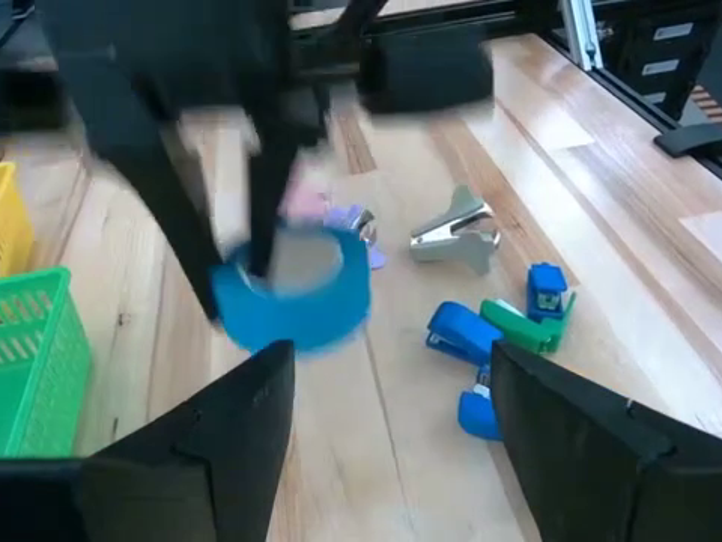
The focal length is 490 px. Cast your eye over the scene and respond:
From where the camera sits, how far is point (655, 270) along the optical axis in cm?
29.5

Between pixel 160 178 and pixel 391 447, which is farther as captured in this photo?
pixel 391 447

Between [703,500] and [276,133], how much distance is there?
149mm

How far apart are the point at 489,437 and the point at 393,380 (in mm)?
56

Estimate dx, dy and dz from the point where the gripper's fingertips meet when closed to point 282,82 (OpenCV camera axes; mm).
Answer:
(-34, -83, 53)

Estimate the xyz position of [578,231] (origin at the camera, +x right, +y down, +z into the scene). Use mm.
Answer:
(144, -26, 325)

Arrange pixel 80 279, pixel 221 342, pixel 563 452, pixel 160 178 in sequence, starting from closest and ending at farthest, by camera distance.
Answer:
pixel 563 452, pixel 160 178, pixel 221 342, pixel 80 279

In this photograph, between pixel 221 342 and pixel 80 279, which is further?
pixel 80 279

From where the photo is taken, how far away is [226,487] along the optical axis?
6.2 cm

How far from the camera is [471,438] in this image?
0.231 metres

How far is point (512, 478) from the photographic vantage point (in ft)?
0.711

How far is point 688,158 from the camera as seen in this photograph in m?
0.370

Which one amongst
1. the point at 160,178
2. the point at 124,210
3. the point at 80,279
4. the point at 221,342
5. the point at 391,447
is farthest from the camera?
the point at 124,210

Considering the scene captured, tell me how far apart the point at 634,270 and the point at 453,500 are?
0.181m

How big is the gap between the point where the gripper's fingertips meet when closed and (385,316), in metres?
0.177

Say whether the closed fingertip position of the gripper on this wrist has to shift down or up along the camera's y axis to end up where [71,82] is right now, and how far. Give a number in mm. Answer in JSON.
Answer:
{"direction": "up", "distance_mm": 78}

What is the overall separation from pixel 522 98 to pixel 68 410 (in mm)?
433

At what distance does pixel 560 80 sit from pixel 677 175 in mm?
169

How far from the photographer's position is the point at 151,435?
62 millimetres

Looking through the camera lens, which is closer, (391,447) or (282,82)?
(282,82)

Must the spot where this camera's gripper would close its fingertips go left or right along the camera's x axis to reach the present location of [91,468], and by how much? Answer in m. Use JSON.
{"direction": "left", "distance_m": 0.027}

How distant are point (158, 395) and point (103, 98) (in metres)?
0.167

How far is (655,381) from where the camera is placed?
24.4cm

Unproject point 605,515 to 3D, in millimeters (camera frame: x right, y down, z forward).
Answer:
(34, 34, 67)

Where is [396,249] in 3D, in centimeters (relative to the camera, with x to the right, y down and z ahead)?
(2.3, -1.4, 32.6)

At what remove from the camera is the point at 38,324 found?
26.6cm

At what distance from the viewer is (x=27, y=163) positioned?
44.8cm
